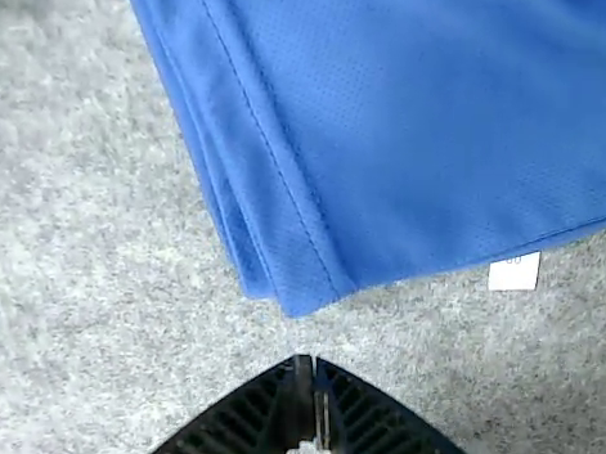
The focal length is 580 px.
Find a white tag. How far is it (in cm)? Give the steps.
Location: (515, 272)
Opposite edges: (490, 273), (538, 271)
Size in the image = √((538 − 490)² + (273 − 271)²) = 48 px
True size ≈ 1.4 cm
Depth = focal length × true size / size in the image = 580 × 1.4 / 48 = 16.9 cm
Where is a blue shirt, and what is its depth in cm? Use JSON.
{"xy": [454, 104], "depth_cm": 15.4}
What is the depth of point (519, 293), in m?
0.175
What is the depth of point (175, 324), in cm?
18.2
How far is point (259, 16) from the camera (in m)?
0.148
